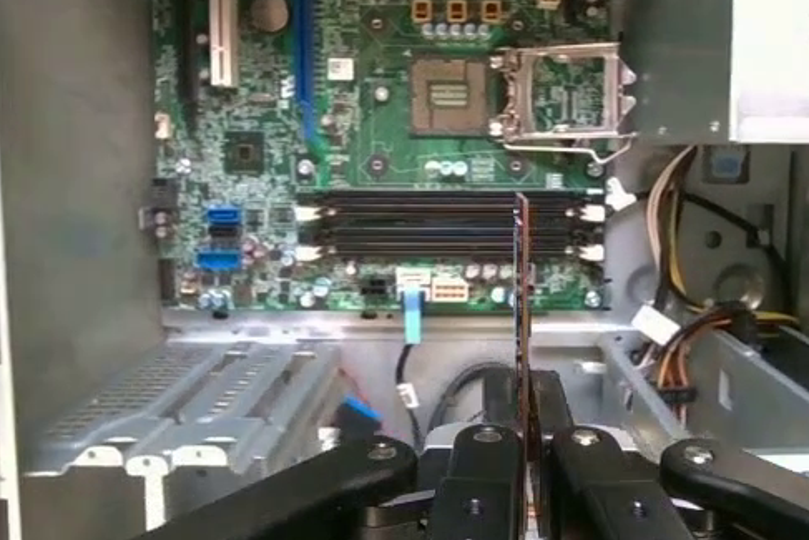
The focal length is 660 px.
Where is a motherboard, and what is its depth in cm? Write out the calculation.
Position in the image: (361, 97)
Edge pixels: (157, 81), (616, 84)
Span in the image = sqrt((616 - 157)^2 + (84 - 81)^2) = 459 px
Physical span: about 24.4 cm
Depth = focal length * physical span / span in the image = 660 * 24.4 / 459 = 35.1 cm
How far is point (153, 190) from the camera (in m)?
0.350
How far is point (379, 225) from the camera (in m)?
0.356
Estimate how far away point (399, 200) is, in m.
0.354
